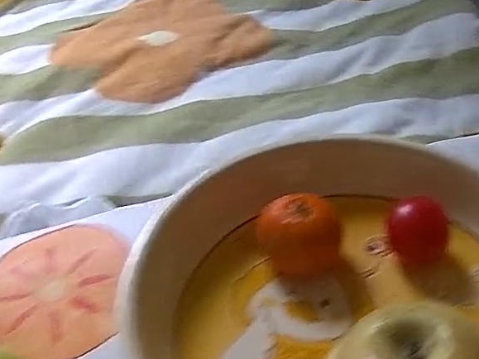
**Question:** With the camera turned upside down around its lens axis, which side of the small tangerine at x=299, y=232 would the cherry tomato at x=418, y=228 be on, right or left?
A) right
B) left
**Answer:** B) left

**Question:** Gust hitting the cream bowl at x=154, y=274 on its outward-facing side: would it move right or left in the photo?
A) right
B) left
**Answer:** A) right

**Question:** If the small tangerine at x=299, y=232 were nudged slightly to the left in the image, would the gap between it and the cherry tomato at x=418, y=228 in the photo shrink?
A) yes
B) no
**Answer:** B) no

